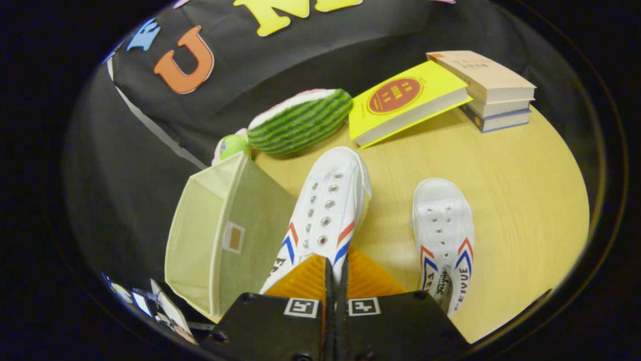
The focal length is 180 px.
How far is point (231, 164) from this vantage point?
0.285 m

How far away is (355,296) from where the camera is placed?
7.7 cm

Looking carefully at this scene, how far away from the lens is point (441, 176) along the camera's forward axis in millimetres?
272

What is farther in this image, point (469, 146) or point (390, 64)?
point (390, 64)

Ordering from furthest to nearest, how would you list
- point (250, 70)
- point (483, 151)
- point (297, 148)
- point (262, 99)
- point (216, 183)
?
point (262, 99)
point (250, 70)
point (297, 148)
point (216, 183)
point (483, 151)

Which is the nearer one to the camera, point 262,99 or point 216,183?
point 216,183

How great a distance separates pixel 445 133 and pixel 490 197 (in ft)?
0.622

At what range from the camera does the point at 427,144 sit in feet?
1.063

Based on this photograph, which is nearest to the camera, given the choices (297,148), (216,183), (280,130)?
(216,183)

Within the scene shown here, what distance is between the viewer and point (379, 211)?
0.292 meters

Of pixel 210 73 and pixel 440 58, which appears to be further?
pixel 210 73

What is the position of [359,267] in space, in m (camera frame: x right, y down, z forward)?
(0.026, 0.070, 0.112)

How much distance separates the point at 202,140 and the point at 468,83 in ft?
3.466

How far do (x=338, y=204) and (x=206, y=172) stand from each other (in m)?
0.295

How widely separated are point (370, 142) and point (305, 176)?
0.172m

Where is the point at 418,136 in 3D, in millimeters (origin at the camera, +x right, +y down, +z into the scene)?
(213, -111, 346)

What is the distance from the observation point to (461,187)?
0.789ft

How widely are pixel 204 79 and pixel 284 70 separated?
346 millimetres

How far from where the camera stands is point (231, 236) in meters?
0.197

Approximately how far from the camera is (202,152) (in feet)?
2.765

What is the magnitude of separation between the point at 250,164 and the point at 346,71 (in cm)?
50.5

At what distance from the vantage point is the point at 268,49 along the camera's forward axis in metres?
0.432

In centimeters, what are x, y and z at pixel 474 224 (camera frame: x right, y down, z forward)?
(23.4, 8.2, 19.4)
